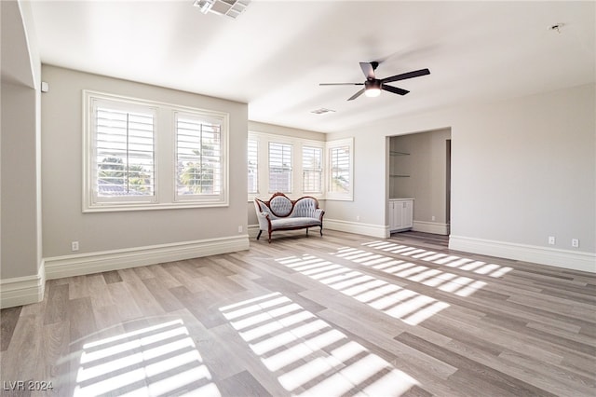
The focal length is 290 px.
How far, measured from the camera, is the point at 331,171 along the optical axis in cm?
835

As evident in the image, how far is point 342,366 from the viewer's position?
1962 millimetres

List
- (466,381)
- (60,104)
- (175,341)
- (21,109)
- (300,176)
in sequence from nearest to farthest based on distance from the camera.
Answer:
(466,381), (175,341), (21,109), (60,104), (300,176)

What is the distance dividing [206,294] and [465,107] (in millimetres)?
5473

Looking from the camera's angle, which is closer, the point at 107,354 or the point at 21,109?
the point at 107,354

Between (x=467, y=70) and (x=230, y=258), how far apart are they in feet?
14.5

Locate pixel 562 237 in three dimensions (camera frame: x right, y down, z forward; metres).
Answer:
(4.07, 0.60, 4.48)

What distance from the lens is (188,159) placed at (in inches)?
193

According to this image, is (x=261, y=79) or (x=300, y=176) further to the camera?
(x=300, y=176)

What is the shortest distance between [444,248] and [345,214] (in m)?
2.73

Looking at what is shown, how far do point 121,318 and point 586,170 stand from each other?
6.26m

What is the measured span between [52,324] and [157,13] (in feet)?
9.57

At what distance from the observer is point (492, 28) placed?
278 cm

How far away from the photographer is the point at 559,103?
176 inches

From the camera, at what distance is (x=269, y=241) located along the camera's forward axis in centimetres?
627

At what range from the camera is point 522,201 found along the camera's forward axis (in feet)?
15.9

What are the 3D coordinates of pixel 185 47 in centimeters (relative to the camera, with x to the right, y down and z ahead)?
(-127, -170, 329)

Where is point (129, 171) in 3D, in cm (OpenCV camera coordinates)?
(-251, -41, 433)

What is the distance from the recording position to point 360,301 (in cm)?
307

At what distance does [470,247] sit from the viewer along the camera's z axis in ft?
17.9

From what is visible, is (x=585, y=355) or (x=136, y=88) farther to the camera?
(x=136, y=88)

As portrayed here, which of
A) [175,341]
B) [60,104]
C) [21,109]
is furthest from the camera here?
[60,104]

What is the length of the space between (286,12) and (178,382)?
117 inches
